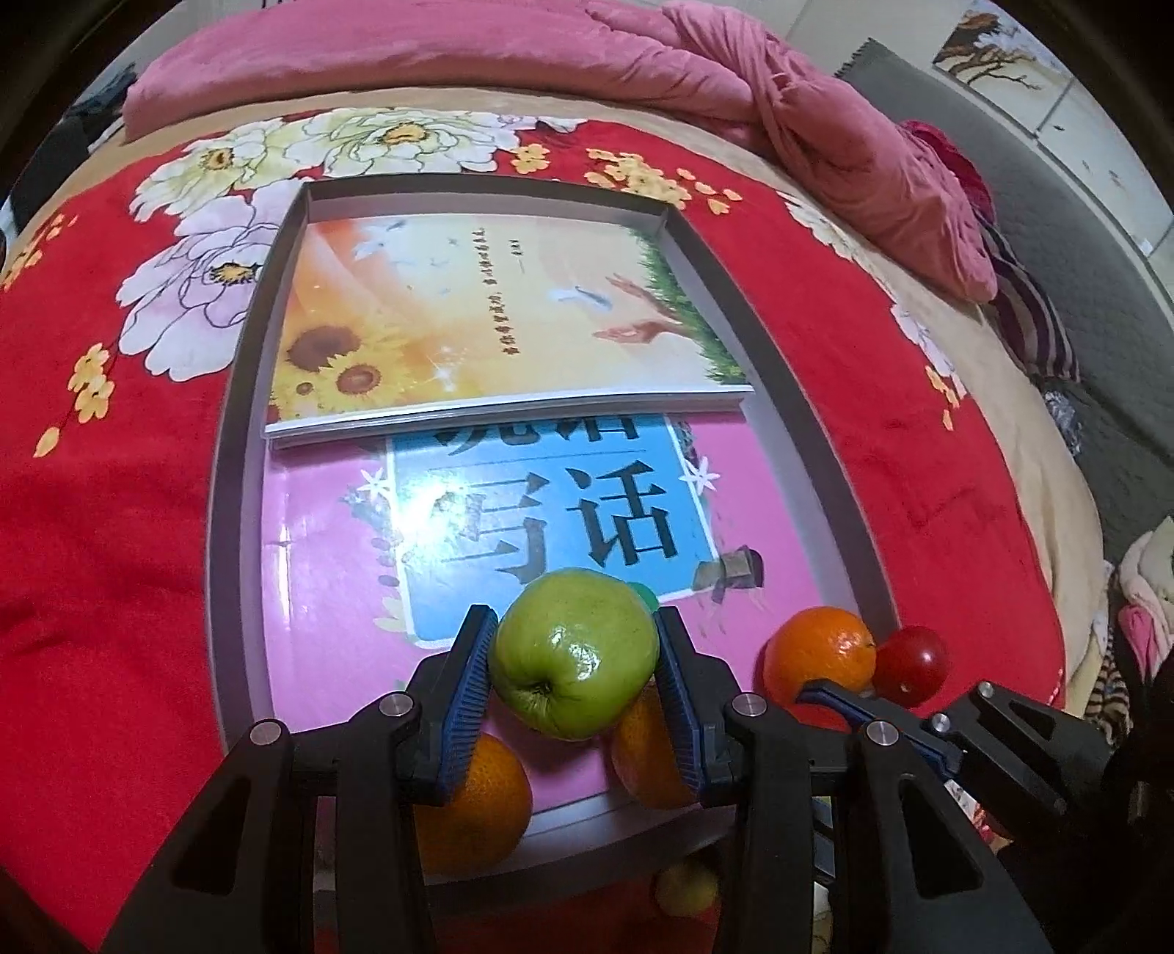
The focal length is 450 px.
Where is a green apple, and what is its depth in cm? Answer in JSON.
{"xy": [572, 654], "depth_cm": 8.9}
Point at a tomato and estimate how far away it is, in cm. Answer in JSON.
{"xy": [910, 660], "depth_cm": 11.6}
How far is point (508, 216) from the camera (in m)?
0.214
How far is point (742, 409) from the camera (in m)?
0.209
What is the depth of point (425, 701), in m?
0.079
